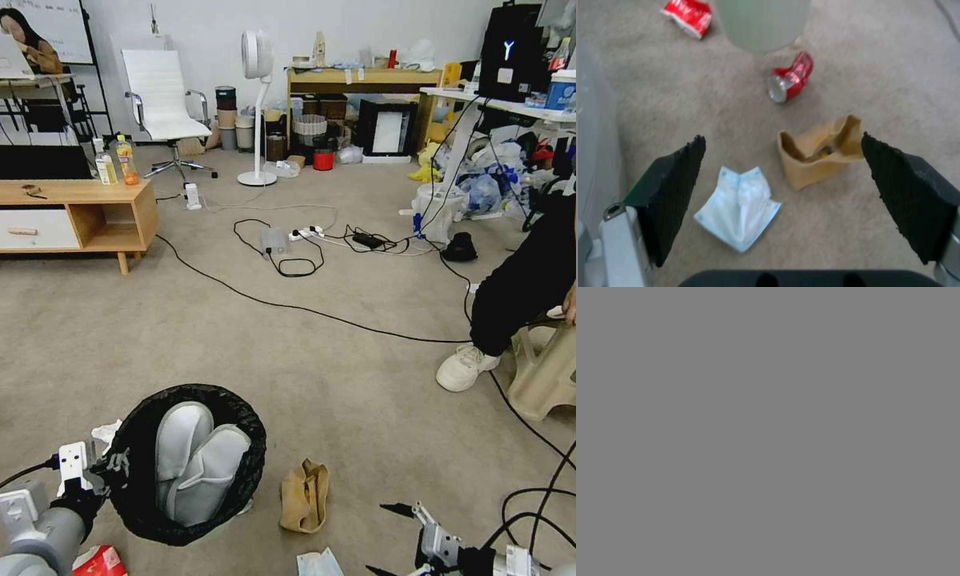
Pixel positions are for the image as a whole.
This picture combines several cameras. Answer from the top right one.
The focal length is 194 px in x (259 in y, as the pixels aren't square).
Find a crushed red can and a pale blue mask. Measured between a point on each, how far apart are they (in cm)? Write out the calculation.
Crushed red can: at (789, 77), depth ≈ 45.7 cm
Pale blue mask: at (739, 207), depth ≈ 30.2 cm
Gap across the image ≈ 21.2 cm
Depth gap = 45.7 - 30.2 = 15.5 cm
Straight-line distance = √(gap across the image² + depth gap²) = √(21.2² + 15.5²) = 26.3 cm
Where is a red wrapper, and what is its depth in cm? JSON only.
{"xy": [687, 14], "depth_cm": 56.5}
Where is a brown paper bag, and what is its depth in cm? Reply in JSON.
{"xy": [816, 153], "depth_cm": 37.4}
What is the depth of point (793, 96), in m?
0.468
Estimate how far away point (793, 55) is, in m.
0.566
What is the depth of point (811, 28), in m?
0.667
